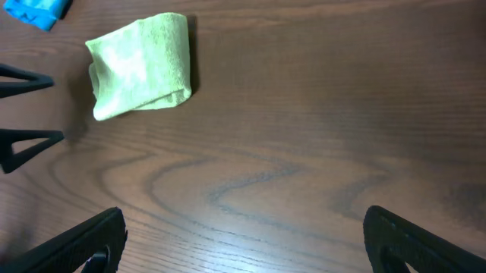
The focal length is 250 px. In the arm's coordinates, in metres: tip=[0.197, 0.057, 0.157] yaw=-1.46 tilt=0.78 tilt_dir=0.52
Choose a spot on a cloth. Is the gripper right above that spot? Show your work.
Cloth: at (139, 67)
Where the gripper would land: (302, 213)
Error right in the picture ≈ -0.196 m
Error up in the picture ≈ 0.182 m
Picture right, in the arm's axes = (cos(yaw), sin(yaw)) = (cos(-1.46), sin(-1.46)) = (0.111, -0.994)
Picture up, in the arm's axes = (-sin(yaw), cos(yaw)) = (0.994, 0.111)
Move = error right · picture right + error up · picture up = -0.196 · (0.111, -0.994) + 0.182 · (0.994, 0.111) = (0.159, 0.215) m
Target = tip + move = (0.197, 0.057) + (0.159, 0.215) = (0.356, 0.272) m
Length of the move = √(0.159² + 0.215²) = 0.267 m
Lined up (within 0.02 m)? 0.267 ≥ 0.02, so no
